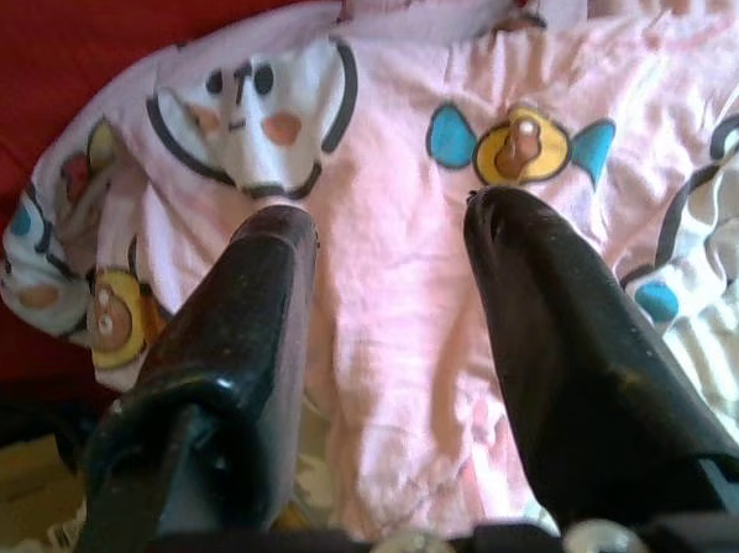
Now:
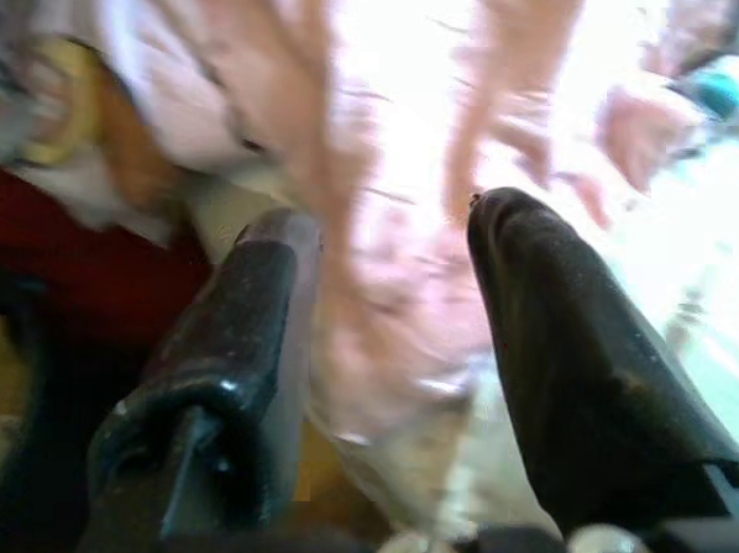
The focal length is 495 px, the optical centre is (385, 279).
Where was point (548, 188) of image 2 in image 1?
[481, 398]
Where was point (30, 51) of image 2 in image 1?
[99, 280]
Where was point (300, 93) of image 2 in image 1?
hidden
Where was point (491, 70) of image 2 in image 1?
[438, 299]
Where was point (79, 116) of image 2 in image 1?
[136, 332]
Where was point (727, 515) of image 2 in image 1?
on the gripper
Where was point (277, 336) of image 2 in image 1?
on the gripper
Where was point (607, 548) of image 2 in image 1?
on the gripper
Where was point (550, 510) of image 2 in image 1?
on the gripper
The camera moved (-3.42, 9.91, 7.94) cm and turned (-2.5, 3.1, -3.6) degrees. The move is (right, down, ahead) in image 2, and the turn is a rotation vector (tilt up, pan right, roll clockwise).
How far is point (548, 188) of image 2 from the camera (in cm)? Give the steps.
In image 1: (481, 398)
Lens distortion: small
Without the rotation = (481, 398) rotated by (2.5, -3.1, 3.6) degrees = (446, 379)
Parallax in y = 379 - 188 = 191 px
Pixels from centre = 379 - 279 = 100 px
Depth = (focal length · move down - pixels from centre · move ahead) / parallax = (495 · 9.91 - 100 · 7.94) / 191 = (4905.45 - 794) / 191 = 4111.45 / 191 = 21.5 cm
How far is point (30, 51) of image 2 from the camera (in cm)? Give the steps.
In image 1: (99, 280)
Lens distortion: small
Without the rotation = (99, 280) rotated by (2.5, -3.1, 3.6) degrees = (63, 239)
Parallax in y = 239 - 51 = 188 px
Pixels from centre = 239 - 279 = -40 px
Depth = (focal length · move down - pixels from centre · move ahead) / parallax = (495 · 9.91 - (-40) · 7.94) / 188 = (4905.45 - (-317.6)) / 188 = 5223.05 / 188 = 27.8 cm
